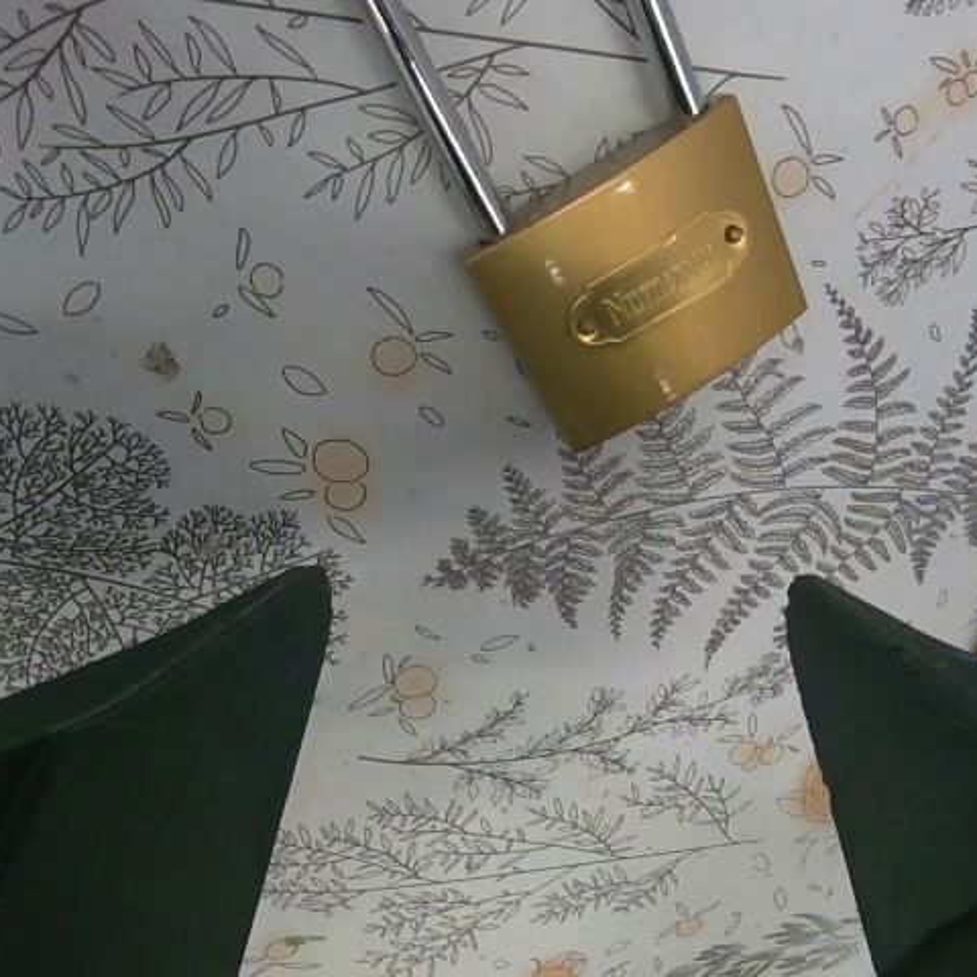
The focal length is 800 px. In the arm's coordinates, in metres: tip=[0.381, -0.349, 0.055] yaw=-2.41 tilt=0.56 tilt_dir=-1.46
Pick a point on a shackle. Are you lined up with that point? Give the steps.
Shackle: at (399, 45)
Spot straight below the gripper: (506, 518)
Offset right in the picture ≈ -0.017 m
Offset up in the picture ≈ 0.092 m
Picture right, in the arm's axes = (cos(yaw), sin(yaw)) = (cos(-2.41), sin(-2.41)) = (-0.744, -0.668)
Picture up, in the arm's axes = (-sin(yaw), cos(yaw)) = (0.668, -0.744)
Move = offset right * picture right + offset up * picture up = -0.017 * (-0.744, -0.668) + 0.092 * (0.668, -0.744) = (0.074, -0.057) m
Goal = tip + move = (0.381, -0.349) + (0.074, -0.057) = (0.455, -0.406) m
Distance to move = sqrt(0.074^2 + (-0.057)^2) = 0.093 m
Lined up (within 0.02 m)? 0.093 >= 0.02, so no
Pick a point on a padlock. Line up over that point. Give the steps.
Padlock: at (648, 273)
Spot straight below the gripper: (506, 518)
Offset right in the picture ≈ 0.023 m
Offset up in the picture ≈ 0.055 m
Picture right, in the arm's axes = (cos(yaw), sin(yaw)) = (cos(-2.41), sin(-2.41)) = (-0.744, -0.668)
Picture up, in the arm's axes = (-sin(yaw), cos(yaw)) = (0.668, -0.744)
Move = offset right * picture right + offset up * picture up = 0.023 * (-0.744, -0.668) + 0.055 * (0.668, -0.744) = (0.020, -0.056) m
Goal = tip + move = (0.381, -0.349) + (0.020, -0.056) = (0.401, -0.405) m
Distance to move = sqrt(0.020^2 + (-0.056)^2) = 0.059 m
Lined up before the move (within 0.02 m)? 0.059 >= 0.02, so no
